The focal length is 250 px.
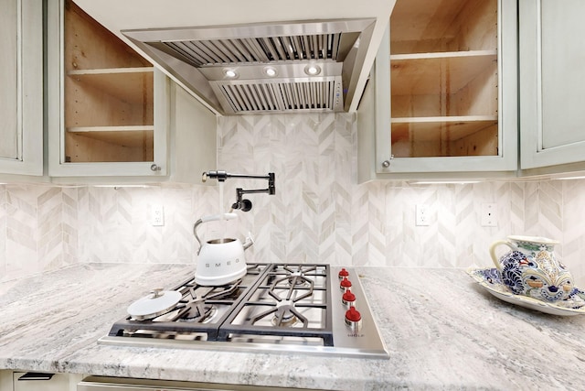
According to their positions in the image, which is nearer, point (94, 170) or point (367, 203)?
point (94, 170)

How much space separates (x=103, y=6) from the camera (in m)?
0.61

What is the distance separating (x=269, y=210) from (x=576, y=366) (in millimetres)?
1093

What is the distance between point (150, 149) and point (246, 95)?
1.46 ft

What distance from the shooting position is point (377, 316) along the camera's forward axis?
761mm

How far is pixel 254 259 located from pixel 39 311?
793 mm

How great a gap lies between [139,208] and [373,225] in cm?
124

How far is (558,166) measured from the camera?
738mm

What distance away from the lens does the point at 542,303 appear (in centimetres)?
74

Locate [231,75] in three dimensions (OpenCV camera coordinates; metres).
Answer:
(-0.22, -0.44, 0.90)

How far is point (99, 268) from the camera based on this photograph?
1.25 metres

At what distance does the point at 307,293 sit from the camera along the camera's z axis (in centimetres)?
83

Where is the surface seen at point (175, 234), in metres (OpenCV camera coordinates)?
(-0.62, 0.21, 1.31)

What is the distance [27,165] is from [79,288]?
516 millimetres

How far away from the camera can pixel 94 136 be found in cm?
102

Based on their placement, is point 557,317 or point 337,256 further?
point 337,256

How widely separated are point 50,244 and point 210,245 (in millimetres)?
1024

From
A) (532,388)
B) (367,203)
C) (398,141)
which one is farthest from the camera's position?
(367,203)

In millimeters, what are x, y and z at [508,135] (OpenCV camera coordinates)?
(758, -208, 860)

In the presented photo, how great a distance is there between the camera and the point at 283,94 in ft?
3.39

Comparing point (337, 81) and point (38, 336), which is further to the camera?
point (337, 81)

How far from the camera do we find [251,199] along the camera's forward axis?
128 centimetres

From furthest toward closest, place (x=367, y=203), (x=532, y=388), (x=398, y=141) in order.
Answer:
(x=367, y=203) → (x=398, y=141) → (x=532, y=388)
